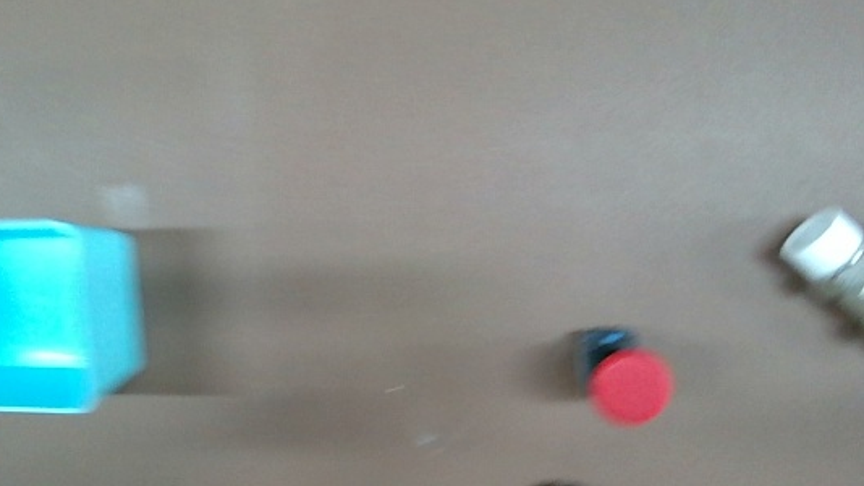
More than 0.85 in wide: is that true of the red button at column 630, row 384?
Yes
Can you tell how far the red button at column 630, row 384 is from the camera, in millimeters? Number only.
314
